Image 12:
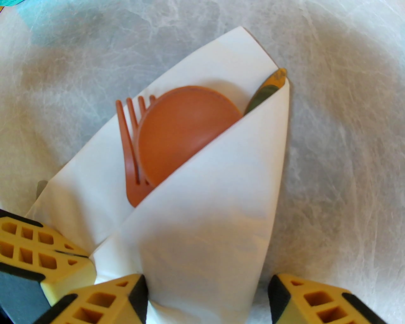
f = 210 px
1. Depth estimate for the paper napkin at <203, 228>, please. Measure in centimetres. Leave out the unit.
7.9
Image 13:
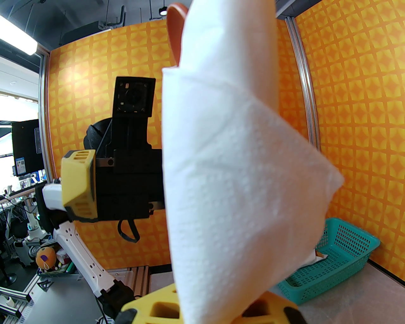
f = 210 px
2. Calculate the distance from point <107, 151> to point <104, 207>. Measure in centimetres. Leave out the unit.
5.9
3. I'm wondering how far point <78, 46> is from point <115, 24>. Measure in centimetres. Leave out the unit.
233.6
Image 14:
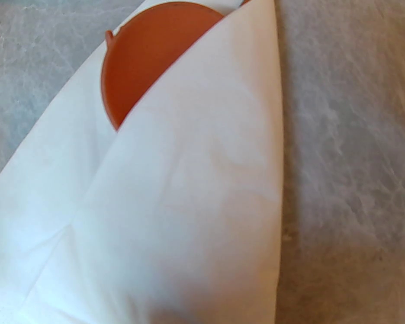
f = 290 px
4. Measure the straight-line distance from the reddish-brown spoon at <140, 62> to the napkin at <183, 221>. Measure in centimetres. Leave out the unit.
4.3
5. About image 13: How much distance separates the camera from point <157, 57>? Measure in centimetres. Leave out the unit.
64.1
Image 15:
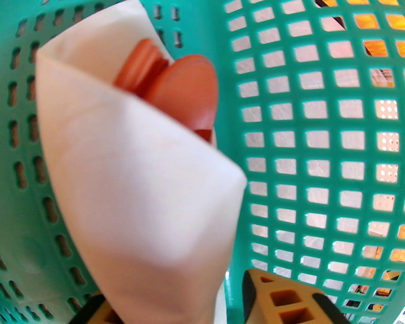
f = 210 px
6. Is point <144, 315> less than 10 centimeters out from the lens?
Yep.
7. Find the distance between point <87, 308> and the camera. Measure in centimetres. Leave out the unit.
5.1
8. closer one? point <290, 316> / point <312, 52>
point <290, 316>
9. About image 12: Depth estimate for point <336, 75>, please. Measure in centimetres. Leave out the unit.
8.0
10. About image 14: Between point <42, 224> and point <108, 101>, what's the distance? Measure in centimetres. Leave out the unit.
5.8
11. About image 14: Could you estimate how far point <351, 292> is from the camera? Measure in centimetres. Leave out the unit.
7.7
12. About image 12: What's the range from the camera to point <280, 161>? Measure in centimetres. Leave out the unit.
7.9
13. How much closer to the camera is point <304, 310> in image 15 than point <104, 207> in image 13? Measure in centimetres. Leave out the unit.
13.7
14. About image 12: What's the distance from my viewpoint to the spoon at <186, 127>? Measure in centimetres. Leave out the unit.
7.7
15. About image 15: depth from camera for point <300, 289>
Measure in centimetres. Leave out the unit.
6.1
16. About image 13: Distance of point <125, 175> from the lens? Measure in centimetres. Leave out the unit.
19.5
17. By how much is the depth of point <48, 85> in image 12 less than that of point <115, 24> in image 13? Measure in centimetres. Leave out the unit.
201.3
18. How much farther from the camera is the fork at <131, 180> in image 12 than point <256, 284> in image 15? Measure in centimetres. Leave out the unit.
2.1
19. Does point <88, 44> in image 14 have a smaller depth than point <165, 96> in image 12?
Nope.
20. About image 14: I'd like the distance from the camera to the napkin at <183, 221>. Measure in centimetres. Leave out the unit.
7.0
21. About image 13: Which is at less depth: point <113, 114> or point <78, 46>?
point <113, 114>
